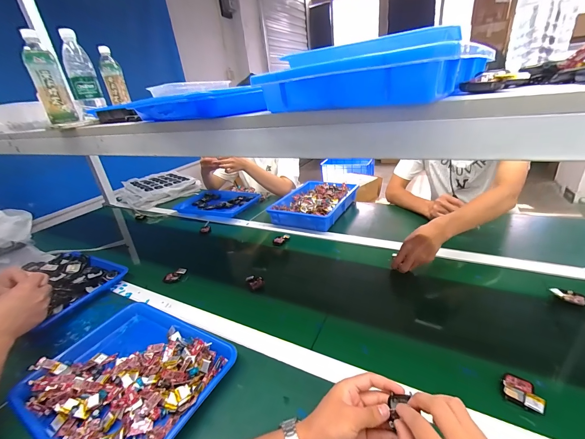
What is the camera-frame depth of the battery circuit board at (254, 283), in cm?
70.6
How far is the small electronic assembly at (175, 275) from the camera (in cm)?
77.1
